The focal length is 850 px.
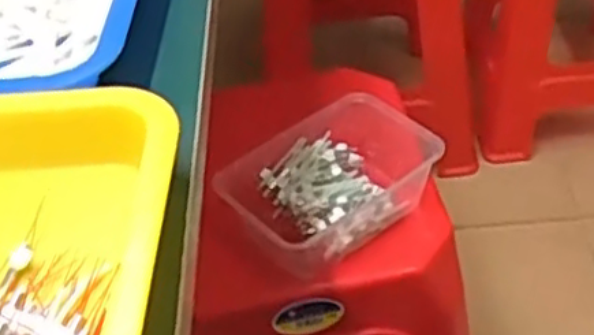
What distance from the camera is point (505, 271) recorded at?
129.1 centimetres

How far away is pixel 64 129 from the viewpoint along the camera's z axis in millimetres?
409

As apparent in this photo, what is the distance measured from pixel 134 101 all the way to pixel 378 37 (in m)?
1.25

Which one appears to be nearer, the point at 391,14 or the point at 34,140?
the point at 34,140

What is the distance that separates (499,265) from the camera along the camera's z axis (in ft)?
4.25

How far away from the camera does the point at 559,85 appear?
4.407 feet

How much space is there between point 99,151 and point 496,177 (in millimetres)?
1037

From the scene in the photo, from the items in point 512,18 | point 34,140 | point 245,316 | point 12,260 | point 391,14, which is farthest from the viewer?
point 391,14

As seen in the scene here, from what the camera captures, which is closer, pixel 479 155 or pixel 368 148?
pixel 368 148

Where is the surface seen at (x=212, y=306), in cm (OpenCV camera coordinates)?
(-7.0, 11.6, 71.0)

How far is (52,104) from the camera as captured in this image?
0.41 m

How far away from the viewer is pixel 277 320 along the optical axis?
2.279 ft

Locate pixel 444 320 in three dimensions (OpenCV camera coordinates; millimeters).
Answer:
(126, 130, 721)

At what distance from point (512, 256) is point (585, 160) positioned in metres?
0.20

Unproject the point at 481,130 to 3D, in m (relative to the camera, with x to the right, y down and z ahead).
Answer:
(0.311, -0.062, 1.427)

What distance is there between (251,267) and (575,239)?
0.77 meters

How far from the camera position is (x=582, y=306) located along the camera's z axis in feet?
4.16

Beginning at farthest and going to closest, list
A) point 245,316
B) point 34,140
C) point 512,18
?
point 512,18 → point 245,316 → point 34,140

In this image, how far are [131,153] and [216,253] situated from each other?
323 millimetres

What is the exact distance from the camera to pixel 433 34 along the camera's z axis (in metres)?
1.36

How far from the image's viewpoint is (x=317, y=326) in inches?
27.61

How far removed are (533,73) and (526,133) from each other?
12.3 cm

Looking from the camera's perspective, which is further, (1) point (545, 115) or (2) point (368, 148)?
(1) point (545, 115)
